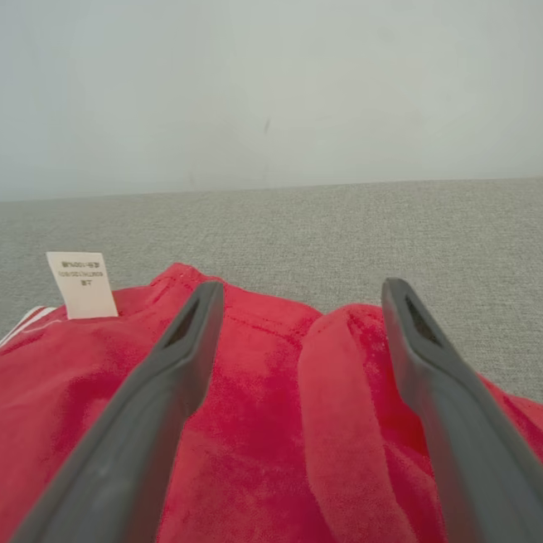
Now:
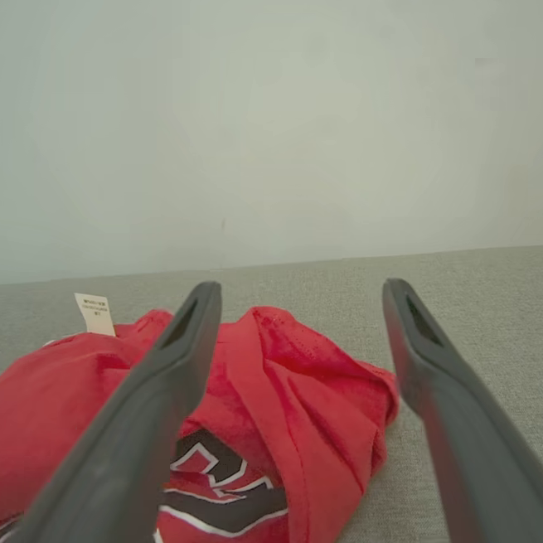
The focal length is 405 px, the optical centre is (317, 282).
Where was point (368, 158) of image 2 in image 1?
[470, 34]
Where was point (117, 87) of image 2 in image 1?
out of view
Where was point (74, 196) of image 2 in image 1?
[84, 89]
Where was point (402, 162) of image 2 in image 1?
[519, 41]
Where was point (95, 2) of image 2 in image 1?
out of view
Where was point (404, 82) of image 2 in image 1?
out of view
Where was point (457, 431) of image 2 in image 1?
on the gripper
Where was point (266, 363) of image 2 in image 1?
[389, 452]
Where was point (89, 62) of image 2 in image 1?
out of view
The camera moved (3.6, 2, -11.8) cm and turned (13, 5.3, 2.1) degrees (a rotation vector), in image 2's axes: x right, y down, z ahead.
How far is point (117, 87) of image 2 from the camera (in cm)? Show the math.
Match in image 1: out of view, so can't triangulate
Estimated depth ≈ 56.4 cm
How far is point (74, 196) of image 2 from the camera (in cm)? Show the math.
Match in image 1: (84, 89)
Lens distortion: small
With the camera's turn undone = (84, 89) rotated by (-13, -5.3, -2.1) degrees = (46, 194)
Shift in x = 46 − 74 = -28 px
Pixels from centre = 46 − 317 = -271 px
Depth = (focal length × move right − pixels from centre × move ahead) / shift = (405 × 3.6 − (-271) × (-11.8)) / (-28) = (1458 − 3197.8) / (-28) = -1739.8 / (-28) = 62.1 cm
